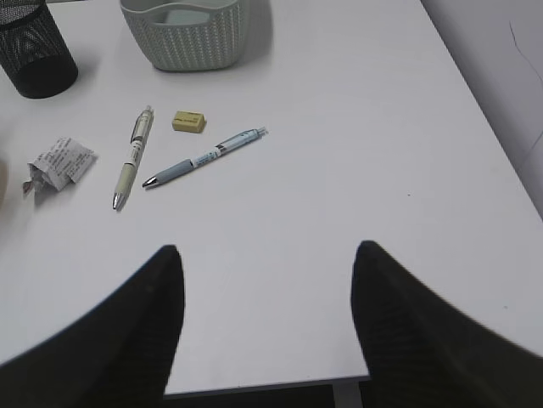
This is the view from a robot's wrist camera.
Is the camera more than 200 mm away from the spot at pixel (149,342)? Write 1 for yes and 0 for no.
0
the spot at pixel (289,113) further from lens than the spot at pixel (57,169)
Write 1 for yes and 0 for no.
1
What is the direct line distance between the spot at pixel (430,318) and the spot at pixel (289,113) in millimeters?
Roughly 413 mm.
Is the distance from the camera to the spot at pixel (86,42) smaller than the distance from the camera to the spot at pixel (100,241)? Write 1 for yes and 0 for no.
0
